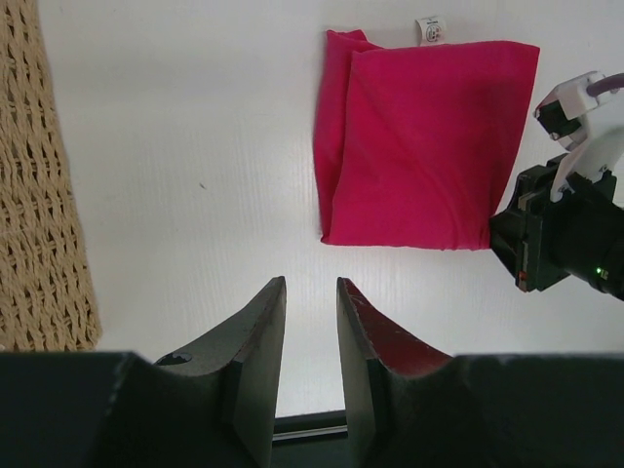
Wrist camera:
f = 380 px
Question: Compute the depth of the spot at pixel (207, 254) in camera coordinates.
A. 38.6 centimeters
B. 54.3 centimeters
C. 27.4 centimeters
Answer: A

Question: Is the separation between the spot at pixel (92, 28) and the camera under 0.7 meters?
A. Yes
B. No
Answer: A

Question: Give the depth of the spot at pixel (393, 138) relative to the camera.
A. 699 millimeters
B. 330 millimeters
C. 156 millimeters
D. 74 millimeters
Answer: B

